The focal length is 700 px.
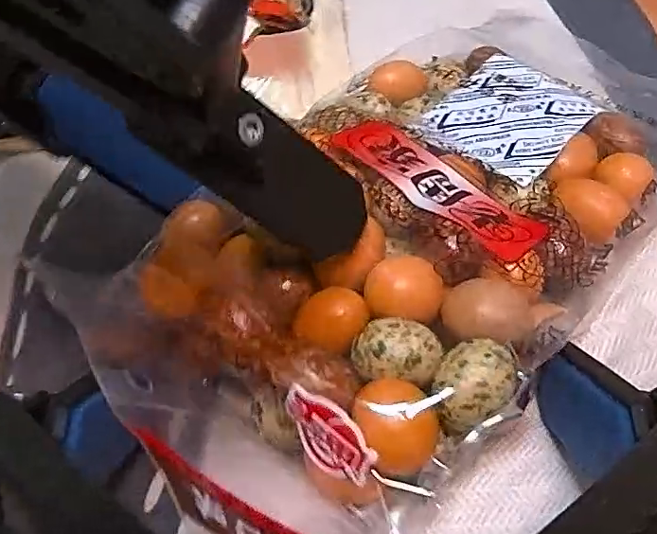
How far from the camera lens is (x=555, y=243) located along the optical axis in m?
0.146

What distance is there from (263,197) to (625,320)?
0.087 meters

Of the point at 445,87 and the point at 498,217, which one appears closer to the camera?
the point at 498,217

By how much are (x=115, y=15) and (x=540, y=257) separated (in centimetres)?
9.9

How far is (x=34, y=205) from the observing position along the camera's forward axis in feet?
0.692

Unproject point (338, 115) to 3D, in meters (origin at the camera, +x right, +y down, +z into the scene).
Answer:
(0.002, -0.038, 0.176)

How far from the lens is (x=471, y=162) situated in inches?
6.35

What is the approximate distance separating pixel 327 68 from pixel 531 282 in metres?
0.126

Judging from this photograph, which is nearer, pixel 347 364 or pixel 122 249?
pixel 347 364

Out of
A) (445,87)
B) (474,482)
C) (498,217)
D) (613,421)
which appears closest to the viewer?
(613,421)

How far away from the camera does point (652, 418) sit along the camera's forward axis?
9.6 centimetres

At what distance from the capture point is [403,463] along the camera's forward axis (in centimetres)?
12.2

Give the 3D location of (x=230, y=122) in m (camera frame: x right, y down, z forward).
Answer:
(-0.015, -0.022, 0.105)

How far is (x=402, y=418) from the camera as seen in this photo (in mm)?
122

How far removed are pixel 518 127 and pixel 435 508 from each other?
9.5 cm

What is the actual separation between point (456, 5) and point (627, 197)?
142 mm

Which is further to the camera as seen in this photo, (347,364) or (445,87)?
(445,87)

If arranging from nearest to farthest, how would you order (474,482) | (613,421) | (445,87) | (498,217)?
(613,421) → (474,482) → (498,217) → (445,87)

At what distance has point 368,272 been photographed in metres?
0.142

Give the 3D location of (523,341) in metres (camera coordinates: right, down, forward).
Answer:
(0.037, 0.015, 0.133)

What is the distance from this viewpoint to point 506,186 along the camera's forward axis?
156 mm

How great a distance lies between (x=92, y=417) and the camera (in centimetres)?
10.8

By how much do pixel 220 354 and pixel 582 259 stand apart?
3.11 inches
